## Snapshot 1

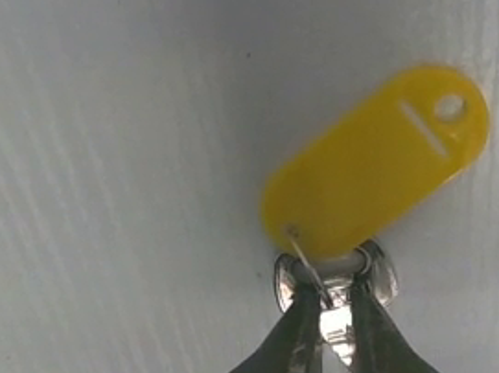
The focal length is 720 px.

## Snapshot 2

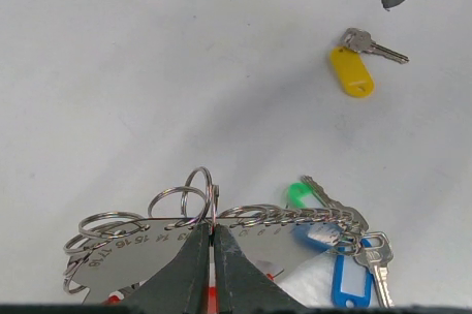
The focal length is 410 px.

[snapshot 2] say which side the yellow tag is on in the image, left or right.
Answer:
right
